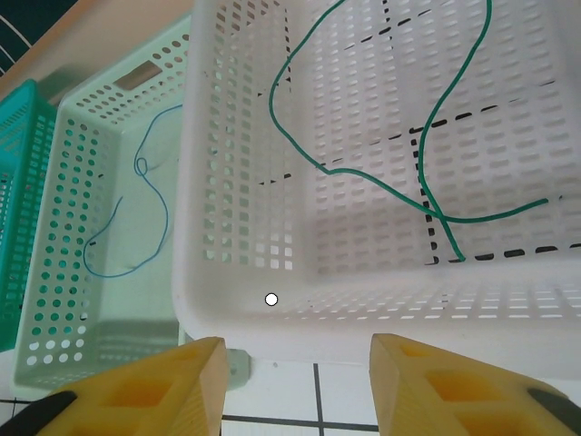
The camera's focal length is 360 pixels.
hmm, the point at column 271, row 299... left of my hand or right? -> left
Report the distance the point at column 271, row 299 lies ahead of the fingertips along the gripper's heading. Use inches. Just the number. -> 4.7
